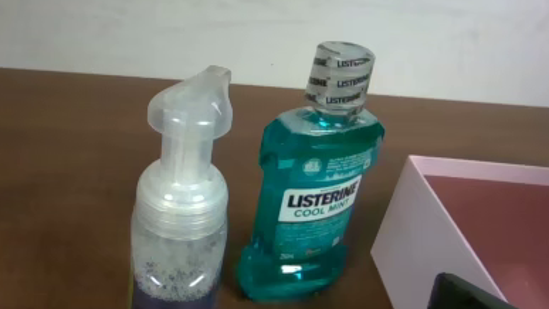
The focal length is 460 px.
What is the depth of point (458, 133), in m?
0.566
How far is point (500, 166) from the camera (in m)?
0.325
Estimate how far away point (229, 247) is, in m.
0.356
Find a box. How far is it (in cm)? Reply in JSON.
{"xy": [542, 231], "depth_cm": 35.1}
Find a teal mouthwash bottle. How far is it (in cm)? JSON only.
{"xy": [322, 139], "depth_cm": 24.7}
